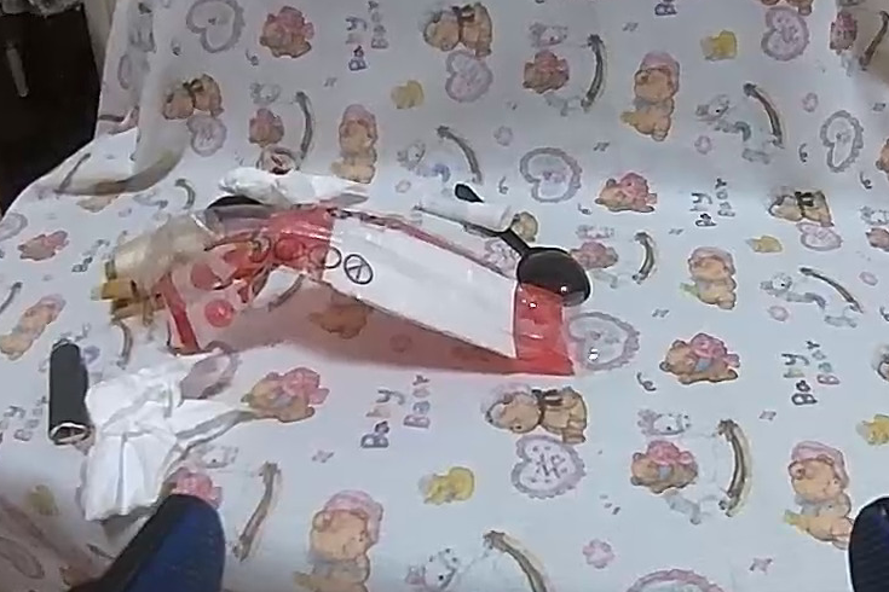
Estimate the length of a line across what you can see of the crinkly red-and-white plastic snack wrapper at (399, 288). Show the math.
Physical size ~ 16.7 cm
Endpoints: (167, 274), (560, 299)
Size in pixels = sqrt((560 - 167)**2 + (299 - 274)**2) = 394 px
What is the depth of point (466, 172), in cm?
41.0
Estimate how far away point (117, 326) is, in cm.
30.5
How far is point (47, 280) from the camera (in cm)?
33.0
